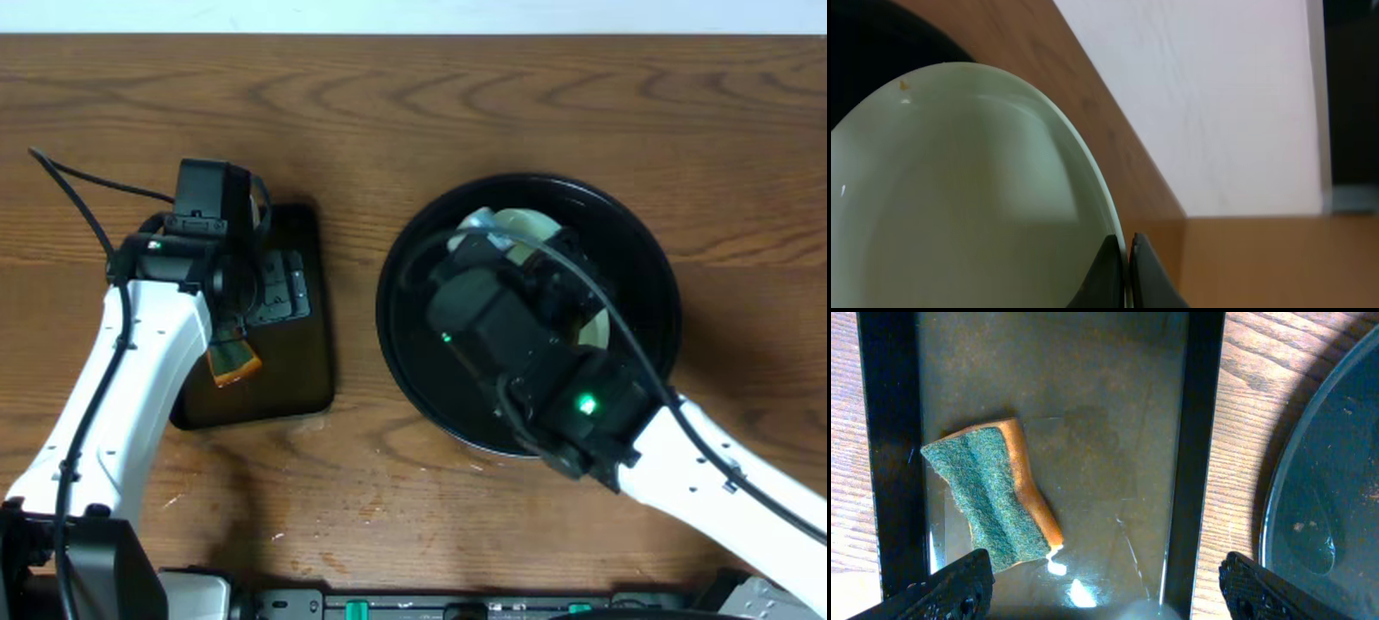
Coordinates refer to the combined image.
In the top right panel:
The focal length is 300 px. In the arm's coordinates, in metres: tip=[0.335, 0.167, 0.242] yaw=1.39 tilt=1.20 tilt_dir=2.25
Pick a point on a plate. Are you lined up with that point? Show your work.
Plate: at (967, 187)
Spot straight below the gripper: (964, 255)
Gap right in the picture ≈ -0.005 m
Gap up in the picture ≈ 0.032 m
Picture right, in the arm's axes = (cos(yaw), sin(yaw)) = (cos(1.39), sin(1.39)) = (0.180, 0.984)
Picture up, in the arm's axes = (-sin(yaw), cos(yaw)) = (-0.984, 0.180)
Move = gap right * picture right + gap up * picture up = -0.005 * (0.180, 0.984) + 0.032 * (-0.984, 0.180) = (-0.032, 0.001) m
Target = tip + move = (0.335, 0.167) + (-0.032, 0.001) = (0.303, 0.168) m
Distance to move = sqrt((-0.032)^2 + 0.001^2) = 0.032 m
Lined up (within 0.02 m)? 0.032 >= 0.02, so no
